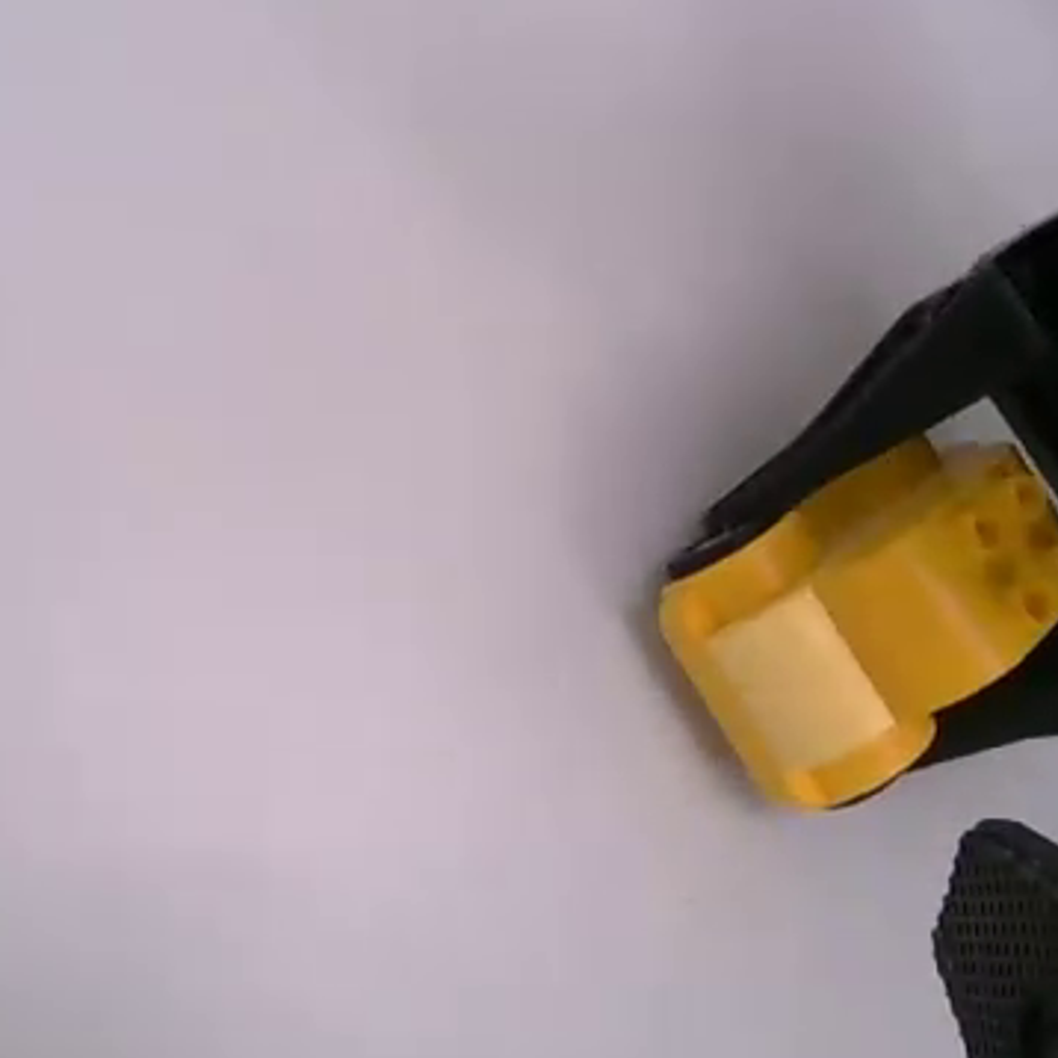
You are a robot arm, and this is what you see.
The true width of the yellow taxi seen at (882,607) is 50 mm.
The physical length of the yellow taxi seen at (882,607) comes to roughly 78 mm.
